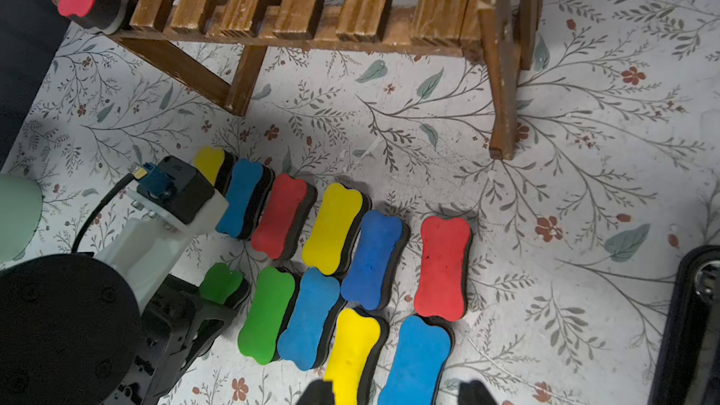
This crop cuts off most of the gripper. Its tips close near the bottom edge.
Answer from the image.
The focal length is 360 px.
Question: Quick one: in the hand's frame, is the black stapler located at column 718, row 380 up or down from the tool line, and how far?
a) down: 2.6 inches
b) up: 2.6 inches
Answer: a) down: 2.6 inches

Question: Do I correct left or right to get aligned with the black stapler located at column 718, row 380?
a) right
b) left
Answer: a) right

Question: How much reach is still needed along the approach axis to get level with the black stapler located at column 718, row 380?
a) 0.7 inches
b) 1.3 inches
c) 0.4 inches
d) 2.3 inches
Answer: d) 2.3 inches

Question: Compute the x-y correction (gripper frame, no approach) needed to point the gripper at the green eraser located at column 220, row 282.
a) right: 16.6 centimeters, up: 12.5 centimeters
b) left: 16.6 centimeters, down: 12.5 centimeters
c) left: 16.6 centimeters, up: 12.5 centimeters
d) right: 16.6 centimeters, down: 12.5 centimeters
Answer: b) left: 16.6 centimeters, down: 12.5 centimeters

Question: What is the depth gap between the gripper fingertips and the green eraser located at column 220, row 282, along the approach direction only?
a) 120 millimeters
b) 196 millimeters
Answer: b) 196 millimeters

